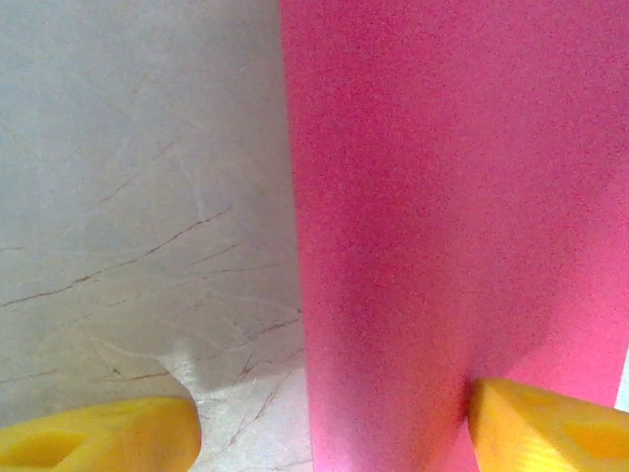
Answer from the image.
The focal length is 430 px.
Q1. Please verify whether the lens is less than 1 inch from the point at 89,269.
A1. No.

Q2. Distance of the point at 122,70 relative to the point at 273,302? Reply in plain English.
A2. The distance separating the point at 273,302 and the point at 122,70 is roughly 2 inches.

Q3. distance the point at 548,211 and the point at 307,4
Reply in plain English.
A3. The distance separating the point at 548,211 and the point at 307,4 is roughly 2 inches.

Q4. what depth is the point at 548,211 at
Reply in plain English.
A4. In camera coordinates, the point at 548,211 has a depth of 3 inches.

Q5. If you measured straight from the point at 283,406 to the point at 183,41 with a ruler, what would you get? Reply in plain English.
A5. Between the point at 283,406 and the point at 183,41, the distance is 3 inches.

Q6. i need the depth for the point at 273,302
Reply in plain English.
A6. The estimated depth of the point at 273,302 from the camera is 3 inches.

Q7. Between the point at 283,406 and the point at 183,41, what's closest to the camera? Reply in plain English.
A7. Weighing the point at 283,406 against the point at 183,41 for camera distance, the nearer is the point at 183,41.

Q8. Is the point at 307,4 less than 4 inches away from where the picture was taken?
A8. Yes.

